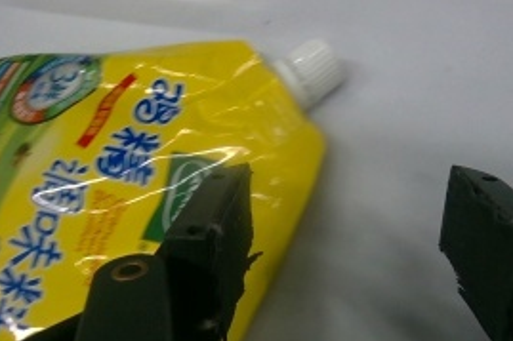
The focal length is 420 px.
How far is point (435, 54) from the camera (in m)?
0.164
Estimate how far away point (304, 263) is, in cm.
14.2
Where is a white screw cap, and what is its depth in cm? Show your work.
Position in the image: (307, 69)
Opposite edges: (288, 88), (335, 55)
Apparent size = √((335 − 288)² + (88 − 55)²) = 57 px
Actual size ≈ 2.3 cm
Distance from the camera = focal length × actual size / apparent size = 420 × 2.3 / 57 = 16.9 cm
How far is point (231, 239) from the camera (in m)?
0.083
